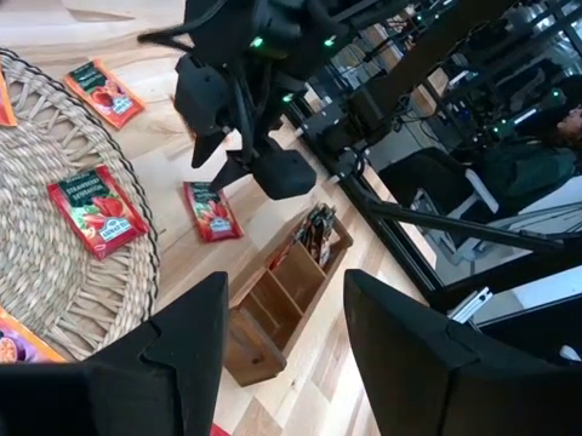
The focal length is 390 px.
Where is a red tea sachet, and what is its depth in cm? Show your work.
Location: (90, 199)
Opposite edges: (74, 175), (122, 245)
Apparent size = sqrt((122 - 74)^2 + (245 - 175)^2) = 85 px
True size: about 7.4 cm
Distance = focal length * true size / apparent size = 390 * 7.4 / 85 = 34.0 cm
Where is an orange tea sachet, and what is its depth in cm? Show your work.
Location: (96, 85)
Opposite edges: (78, 68), (130, 118)
Apparent size = sqrt((130 - 78)^2 + (118 - 68)^2) = 72 px
True size: about 7.4 cm
Distance = focal length * true size / apparent size = 390 * 7.4 / 72 = 40.1 cm
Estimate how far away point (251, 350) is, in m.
0.348
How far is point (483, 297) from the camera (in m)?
0.668
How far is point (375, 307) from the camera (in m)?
0.084
